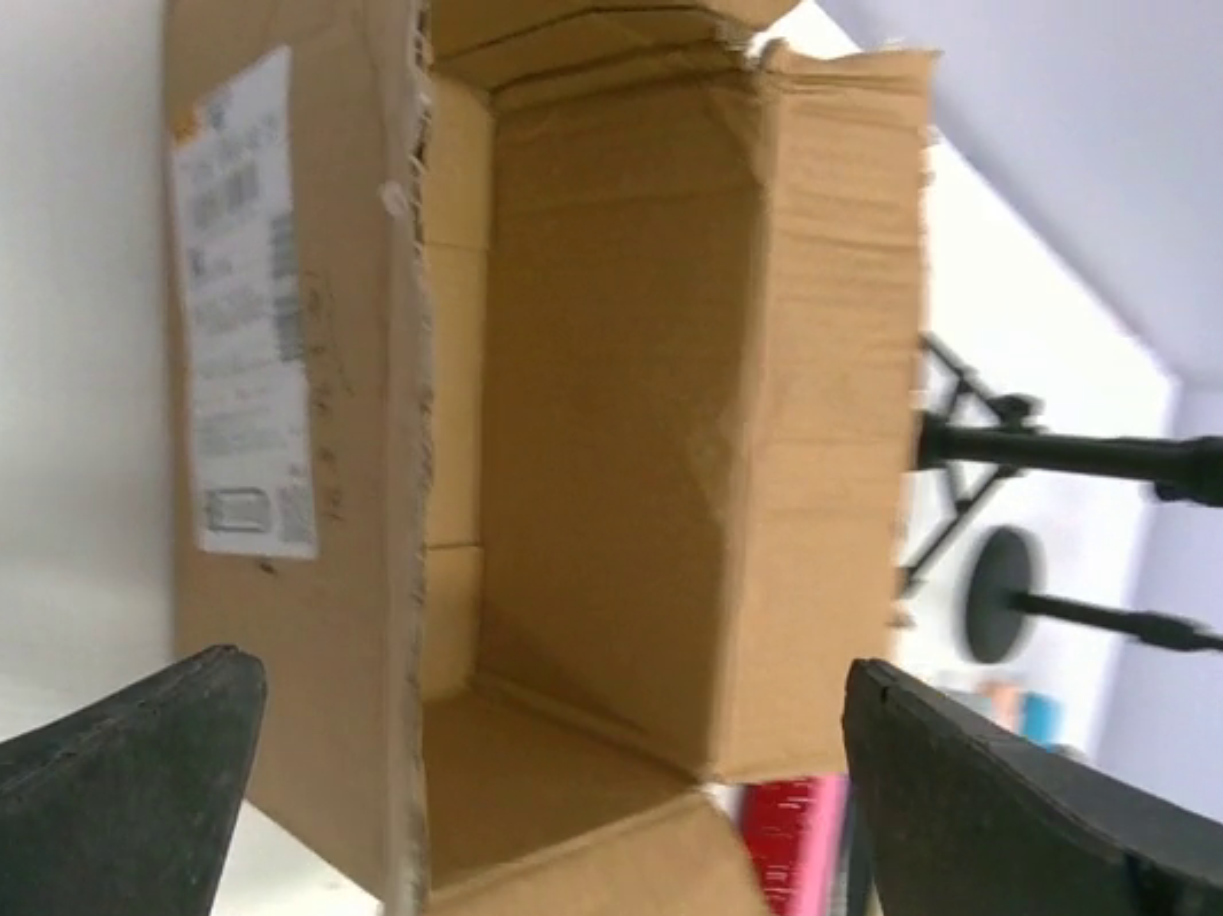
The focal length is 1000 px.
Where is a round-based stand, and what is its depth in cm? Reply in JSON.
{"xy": [1003, 563], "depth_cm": 75.2}
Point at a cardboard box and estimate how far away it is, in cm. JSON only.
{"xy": [549, 281], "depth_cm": 36.6}
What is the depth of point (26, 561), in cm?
30.2
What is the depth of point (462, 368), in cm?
39.4
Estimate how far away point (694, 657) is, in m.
0.332
